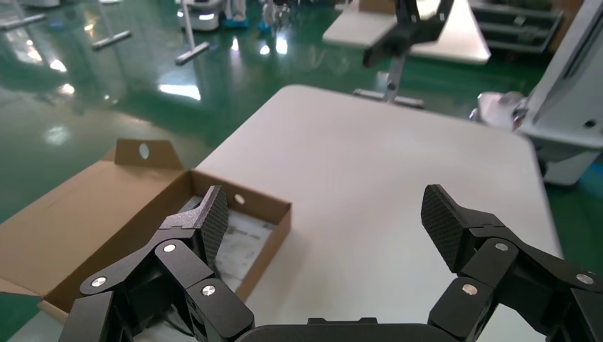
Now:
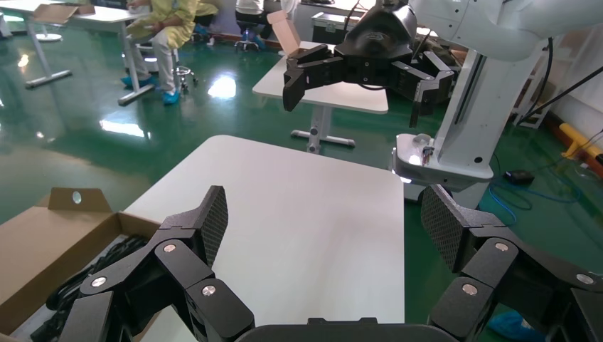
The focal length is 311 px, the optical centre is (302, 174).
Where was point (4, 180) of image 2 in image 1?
[78, 138]
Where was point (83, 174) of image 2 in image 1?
[145, 133]
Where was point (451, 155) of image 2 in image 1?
[553, 118]
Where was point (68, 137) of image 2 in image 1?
[130, 99]
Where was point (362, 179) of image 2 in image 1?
[476, 139]
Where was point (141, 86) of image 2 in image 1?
[196, 45]
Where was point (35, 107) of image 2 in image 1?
[101, 69]
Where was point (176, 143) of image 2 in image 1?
[233, 103]
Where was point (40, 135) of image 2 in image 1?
[105, 97]
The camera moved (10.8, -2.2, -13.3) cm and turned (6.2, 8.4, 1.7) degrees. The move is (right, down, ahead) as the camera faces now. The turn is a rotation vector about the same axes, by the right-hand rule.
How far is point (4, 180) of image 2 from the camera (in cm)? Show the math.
Match in image 1: (78, 138)
Lens distortion: small
Corrected for the turn = (78, 138) rotated by (-6.2, -8.4, -1.7) degrees = (1, 178)
Disparity in x = 1 - 4 = -3 px, too small to triangulate
Depth by eye ~ 194.9 cm
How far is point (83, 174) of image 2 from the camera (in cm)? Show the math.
Match in image 1: (145, 133)
Lens distortion: small
Corrected for the turn = (145, 133) rotated by (-6.2, -8.4, -1.7) degrees = (84, 171)
Disparity in y = 171 - 174 = -3 px, too small to triangulate
Depth by eye ~ 207.8 cm
